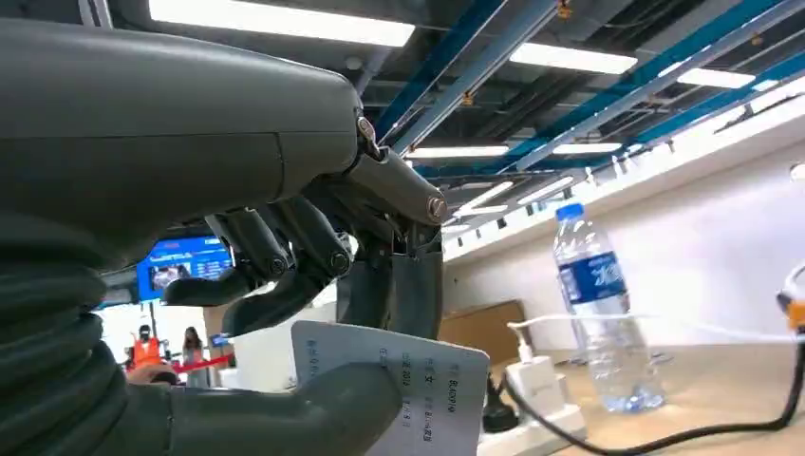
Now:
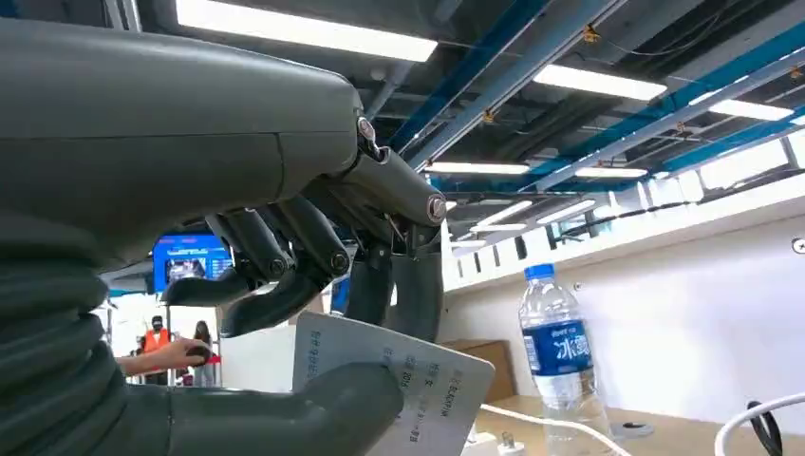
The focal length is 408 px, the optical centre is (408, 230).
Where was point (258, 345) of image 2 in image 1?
[270, 332]
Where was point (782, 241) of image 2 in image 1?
[780, 170]
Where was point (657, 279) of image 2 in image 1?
[664, 221]
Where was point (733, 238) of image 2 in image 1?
[734, 174]
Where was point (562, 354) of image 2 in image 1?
[600, 281]
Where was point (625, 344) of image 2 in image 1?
[636, 285]
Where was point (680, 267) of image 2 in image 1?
[685, 207]
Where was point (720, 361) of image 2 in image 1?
[727, 287]
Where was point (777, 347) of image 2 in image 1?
[779, 266]
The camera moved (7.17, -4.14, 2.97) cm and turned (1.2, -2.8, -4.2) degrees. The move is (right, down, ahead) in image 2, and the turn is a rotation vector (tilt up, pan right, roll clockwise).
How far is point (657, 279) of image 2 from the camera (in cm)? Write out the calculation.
Match in image 1: (664, 221)
Lens distortion: small
Corrected for the turn = (664, 221) rotated by (-1.2, 2.8, 4.2) degrees = (692, 250)
Disparity in x = 692 − 657 = 35 px
Pixels from centre = 692 − 408 = 284 px
Depth = (focal length × move right − pixels from centre × move ahead) ÷ disparity = (408 × 7.17 − 284 × 2.97) ÷ 35 = (2925.36 − 843.48) ÷ 35 = 2081.88 ÷ 35 = 59.5 cm
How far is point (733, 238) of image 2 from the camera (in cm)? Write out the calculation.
Match in image 1: (734, 174)
Lens distortion: small
Corrected for the turn = (734, 174) rotated by (-1.2, 2.8, 4.2) degrees = (770, 206)
Disparity in x = 770 − 733 = 37 px
Pixels from centre = 770 − 408 = 362 px
Depth = (focal length × move right − pixels from centre × move ahead) ÷ disparity = (408 × 7.17 − 362 × 2.97) ÷ 37 = (2925.36 − 1075.14) ÷ 37 = 1850.22 ÷ 37 = 50.0 cm
